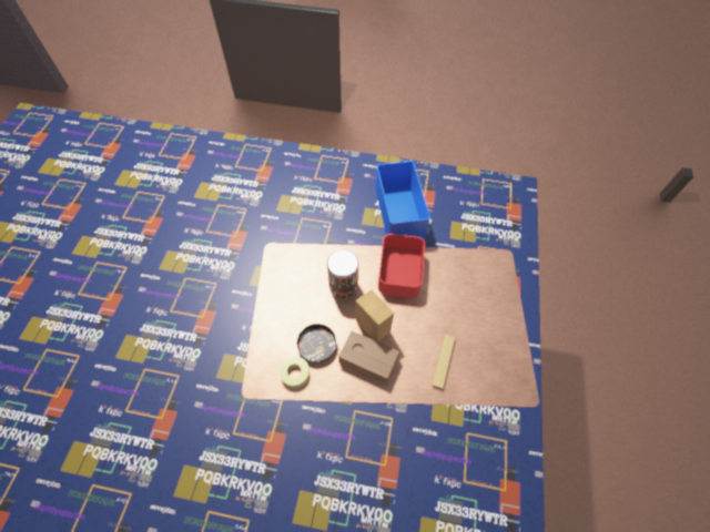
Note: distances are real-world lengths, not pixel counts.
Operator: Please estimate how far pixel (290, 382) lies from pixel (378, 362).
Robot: around 20 centimeters
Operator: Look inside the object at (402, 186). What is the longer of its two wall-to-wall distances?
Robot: around 20 centimeters
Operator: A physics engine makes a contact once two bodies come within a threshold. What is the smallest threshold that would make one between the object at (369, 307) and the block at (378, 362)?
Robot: around 1 centimeter
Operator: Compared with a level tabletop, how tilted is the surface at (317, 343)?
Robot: around 0 deg
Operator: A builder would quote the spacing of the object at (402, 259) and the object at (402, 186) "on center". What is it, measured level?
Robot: around 19 centimeters
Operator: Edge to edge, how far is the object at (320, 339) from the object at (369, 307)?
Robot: around 6 centimeters
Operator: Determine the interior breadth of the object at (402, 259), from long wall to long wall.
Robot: around 10 centimeters
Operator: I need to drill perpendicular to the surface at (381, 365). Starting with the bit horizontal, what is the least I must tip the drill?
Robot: around 90 deg
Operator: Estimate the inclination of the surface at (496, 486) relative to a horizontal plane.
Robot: around 0 deg
